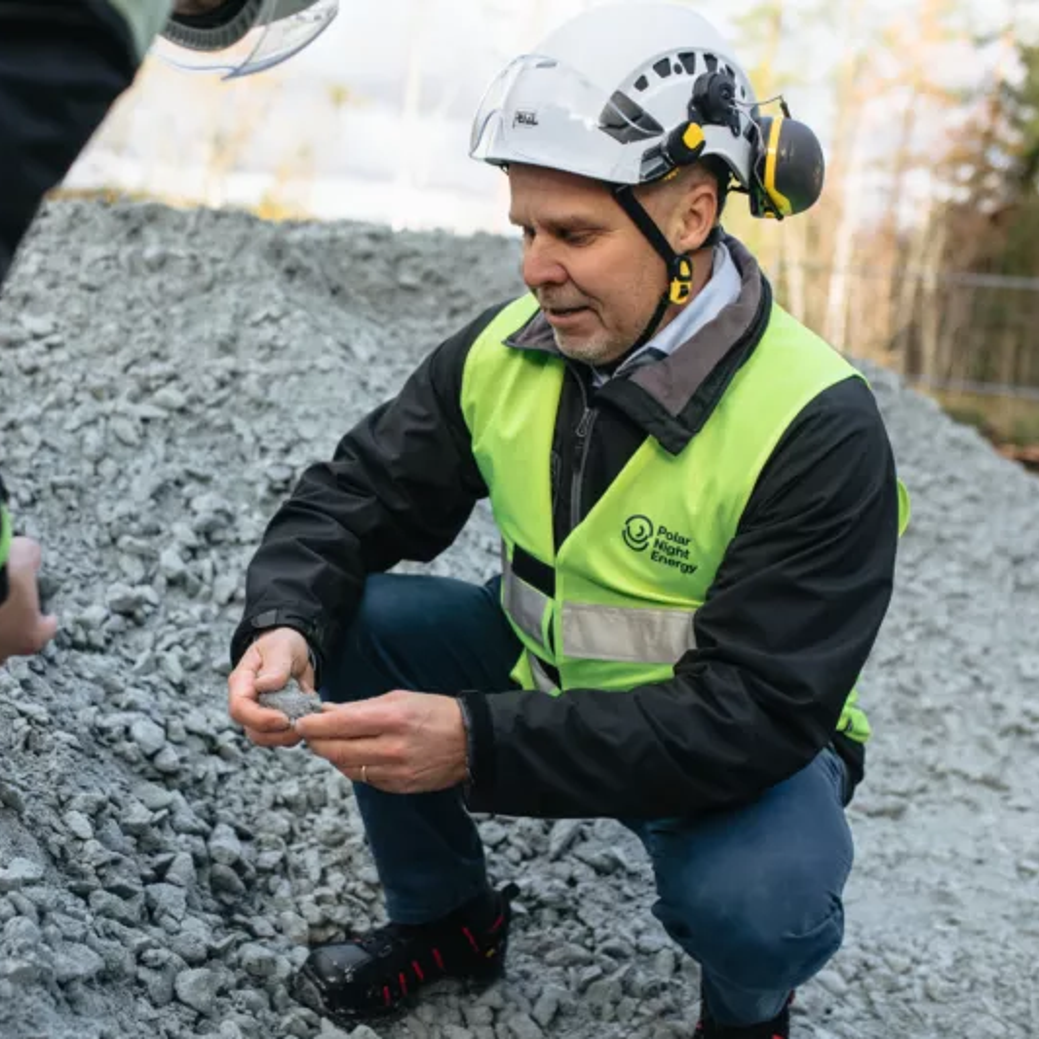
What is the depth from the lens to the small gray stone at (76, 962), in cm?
259.9
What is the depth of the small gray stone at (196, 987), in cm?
277.0
